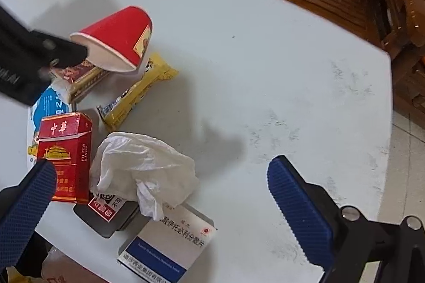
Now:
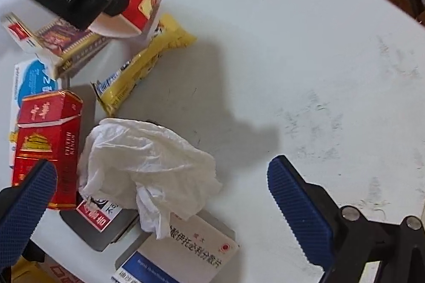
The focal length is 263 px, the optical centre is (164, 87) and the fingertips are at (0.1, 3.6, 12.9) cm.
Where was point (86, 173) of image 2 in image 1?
[99, 174]
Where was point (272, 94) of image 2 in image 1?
[239, 114]
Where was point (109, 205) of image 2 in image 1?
[114, 200]
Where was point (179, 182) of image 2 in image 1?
[168, 177]
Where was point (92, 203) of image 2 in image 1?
[101, 198]
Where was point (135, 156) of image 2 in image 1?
[136, 159]
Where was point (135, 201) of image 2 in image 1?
[136, 193]
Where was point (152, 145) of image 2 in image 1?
[148, 150]
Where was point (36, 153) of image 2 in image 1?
[56, 161]
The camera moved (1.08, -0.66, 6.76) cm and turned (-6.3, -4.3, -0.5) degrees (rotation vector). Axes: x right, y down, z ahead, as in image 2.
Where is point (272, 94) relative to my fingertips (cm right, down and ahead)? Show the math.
Match in image 1: (239, 114)
Lens distortion: too large to triangulate
Depth ~ 23.5 cm
Right of the camera ~ 10.2 cm
Down from the camera ~ 0.7 cm
Offset = (right, down, depth) - fingertips = (10.2, 0.7, 23.5) - (0.1, 3.6, 12.9) = (10.1, -2.9, 10.6) cm
Between the fingers? no
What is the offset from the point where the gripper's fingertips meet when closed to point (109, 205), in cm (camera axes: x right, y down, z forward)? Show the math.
Match in image 1: (114, 200)
Lens distortion: large, but it mostly cancels out here
Corrected for the turn = (114, 200) rotated by (6.3, 4.3, 0.5) degrees = (135, 166)
Disparity in y = 166 - 205 = -39 px
Pixels from centre = 166 - 87 = 79 px
Depth = (focal length * move down - pixels from centre * move ahead) / disparity = (263 * (-0.66) - 79 * 6.76) / (-39) = (-173.58 - 534.04) / (-39) = -707.62 / (-39) = 18.1 cm
Right of the camera ~ -4.2 cm
Down from the camera ~ 8.9 cm
Offset = (right, down, depth) - fingertips = (-4.2, 8.9, 18.1) - (0.1, 3.6, 12.9) = (-4.3, 5.3, 5.2) cm
Between the fingers? no
